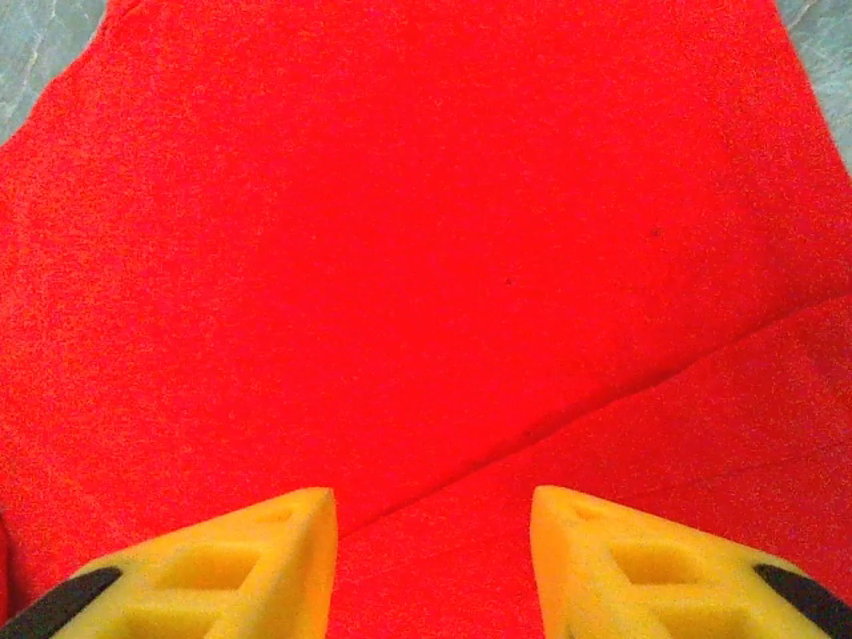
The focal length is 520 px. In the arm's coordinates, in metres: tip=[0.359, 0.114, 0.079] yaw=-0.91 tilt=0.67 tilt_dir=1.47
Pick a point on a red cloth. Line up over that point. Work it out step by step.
Red cloth: pixel (362, 249)
Where the gripper would land: (538, 439)
Error right in the picture: about -0.058 m
Error up in the picture: about 0.055 m
Picture right, in the arm's axes = (cos(yaw), sin(yaw)) = (cos(-0.91), sin(-0.91)) = (0.614, -0.790)
Picture up, in the arm's axes = (-sin(yaw), cos(yaw)) = (0.790, 0.614)
Move = error right * picture right + error up * picture up = -0.058 * (0.614, -0.790) + 0.055 * (0.790, 0.614) = (0.008, 0.080) m
New position = tip + move = (0.359, 0.114) + (0.008, 0.080) = (0.367, 0.194) m
Length of the move = sqrt(0.008^2 + 0.080^2) = 0.080 m
Lined up to begin with (within 0.02 m)? 0.080 >= 0.02, so no
